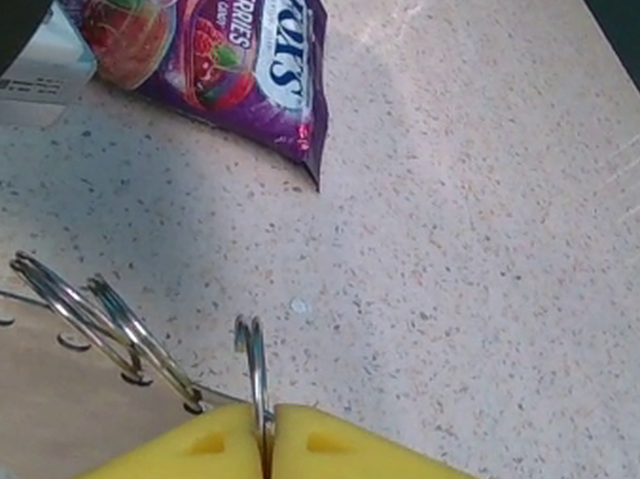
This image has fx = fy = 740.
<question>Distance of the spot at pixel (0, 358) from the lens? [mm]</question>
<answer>The spot at pixel (0, 358) sits about 103 mm away.</answer>
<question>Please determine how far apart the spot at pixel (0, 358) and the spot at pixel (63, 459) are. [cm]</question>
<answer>roughly 2.5 cm</answer>
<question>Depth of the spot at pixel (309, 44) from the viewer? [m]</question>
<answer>Around 0.389 m.</answer>
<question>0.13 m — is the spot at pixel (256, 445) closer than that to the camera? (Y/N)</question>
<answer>Y.</answer>
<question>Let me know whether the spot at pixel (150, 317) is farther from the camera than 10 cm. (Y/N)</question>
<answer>Y.</answer>
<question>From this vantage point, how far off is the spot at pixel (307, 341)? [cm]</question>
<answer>Depth: 31.7 cm.</answer>
